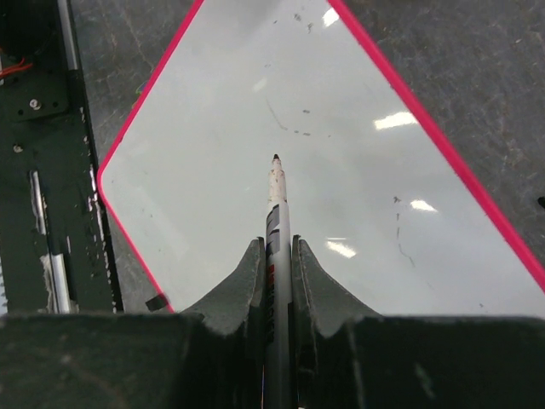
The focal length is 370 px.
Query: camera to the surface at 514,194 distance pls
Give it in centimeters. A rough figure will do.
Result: 39
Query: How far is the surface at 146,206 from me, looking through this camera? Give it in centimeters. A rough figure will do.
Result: 34
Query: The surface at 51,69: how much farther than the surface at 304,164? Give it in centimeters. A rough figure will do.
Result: 19
